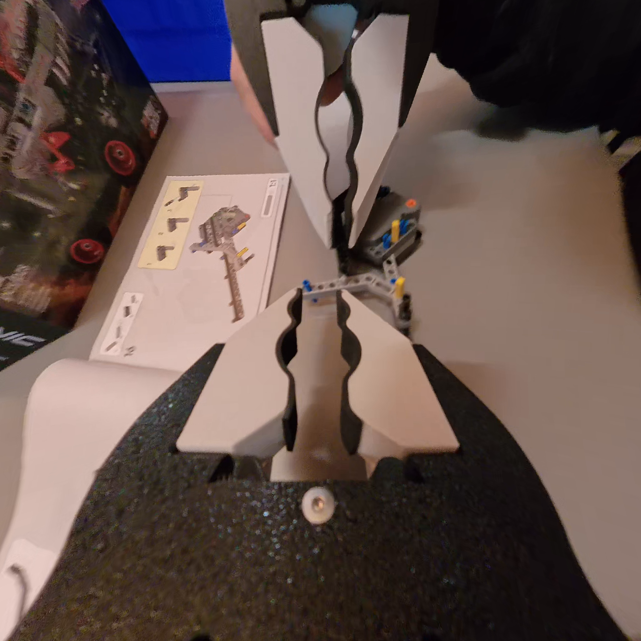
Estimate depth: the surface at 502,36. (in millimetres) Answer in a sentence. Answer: The range from the camera to the surface at 502,36 is 179 millimetres.
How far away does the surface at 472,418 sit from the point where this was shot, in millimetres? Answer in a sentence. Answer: Seen from the camera, the surface at 472,418 lies at a depth of 71 millimetres.
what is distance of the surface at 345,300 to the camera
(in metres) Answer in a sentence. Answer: In camera coordinates, the surface at 345,300 has a depth of 0.122 metres.
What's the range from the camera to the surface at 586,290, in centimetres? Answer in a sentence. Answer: In camera coordinates, the surface at 586,290 has a depth of 18.7 centimetres.
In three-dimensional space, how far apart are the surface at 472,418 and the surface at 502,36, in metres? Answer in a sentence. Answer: From the surface at 472,418 to the surface at 502,36 it is 0.254 metres.
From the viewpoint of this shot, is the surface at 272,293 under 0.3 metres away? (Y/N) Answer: Y
